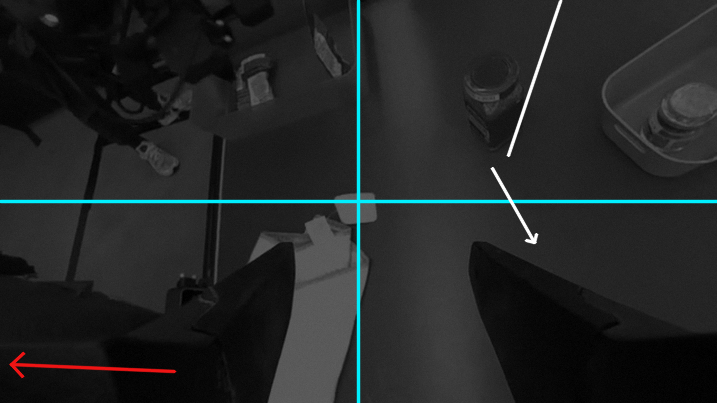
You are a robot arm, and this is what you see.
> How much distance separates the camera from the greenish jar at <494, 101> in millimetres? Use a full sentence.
The z-distance from the camera to the greenish jar at <494, 101> is 316 millimeters.
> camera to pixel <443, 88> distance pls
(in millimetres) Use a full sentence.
The distance between the lens and pixel <443, 88> is 452 millimeters.
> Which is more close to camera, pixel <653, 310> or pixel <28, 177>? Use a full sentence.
In the depth comparison of pixel <653, 310> and pixel <28, 177>, the closer one is pixel <653, 310>.
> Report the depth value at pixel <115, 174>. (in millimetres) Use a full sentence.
The distance between the lens and pixel <115, 174> is 1969 millimeters.
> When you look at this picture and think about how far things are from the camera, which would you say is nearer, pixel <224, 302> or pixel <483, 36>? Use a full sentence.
From the camera's viewpoint, the closer of pixel <224, 302> and pixel <483, 36> is pixel <224, 302>.
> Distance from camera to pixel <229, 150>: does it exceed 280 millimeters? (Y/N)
Y.
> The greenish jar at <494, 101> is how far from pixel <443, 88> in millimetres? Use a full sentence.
Going straight from pixel <443, 88> to the greenish jar at <494, 101> covers 145 millimeters.
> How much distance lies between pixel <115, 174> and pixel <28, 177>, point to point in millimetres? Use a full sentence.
The vector from pixel <115, 174> to pixel <28, 177> has a length of 856 millimeters.
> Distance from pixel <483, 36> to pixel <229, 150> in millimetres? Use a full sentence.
In the real scene, pixel <229, 150> and pixel <483, 36> are separated by 389 millimeters, point to point.
